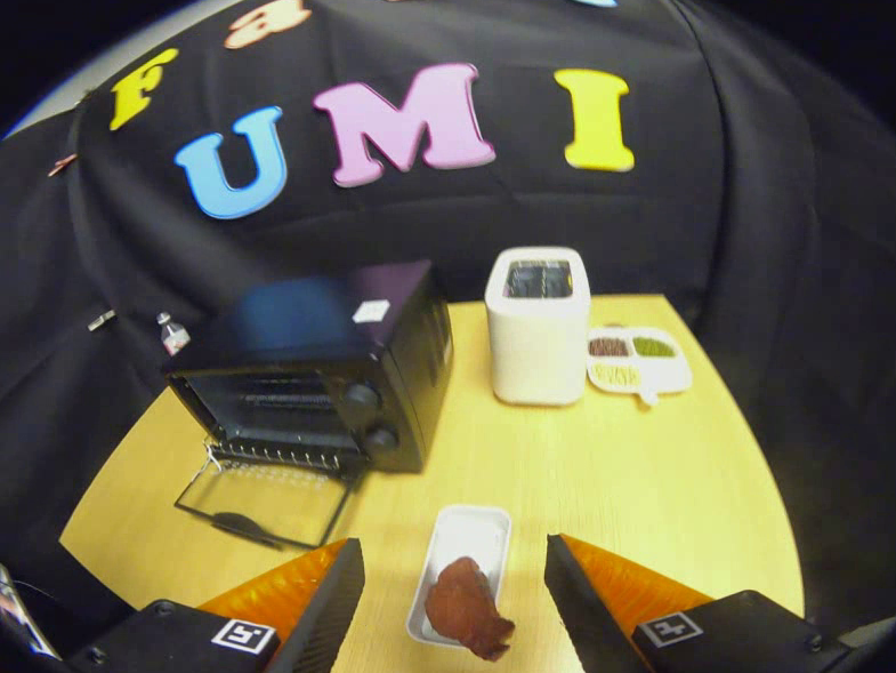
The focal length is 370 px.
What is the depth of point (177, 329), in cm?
66.5
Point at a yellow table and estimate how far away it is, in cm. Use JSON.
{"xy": [621, 481], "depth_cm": 36.3}
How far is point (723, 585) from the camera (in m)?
0.232
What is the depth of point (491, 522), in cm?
34.6
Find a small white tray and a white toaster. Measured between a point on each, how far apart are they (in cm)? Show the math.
Small white tray: at (470, 535), depth ≈ 34.1 cm
White toaster: at (538, 323), depth ≈ 40.1 cm
Difference across the image ≈ 25.9 cm
Depth difference = 40.1 - 34.1 = 6.0 cm
Distance = sqrt(difference across the image^2 + depth difference^2) = sqrt(25.9^2 + 6.0^2) = 26.6 cm
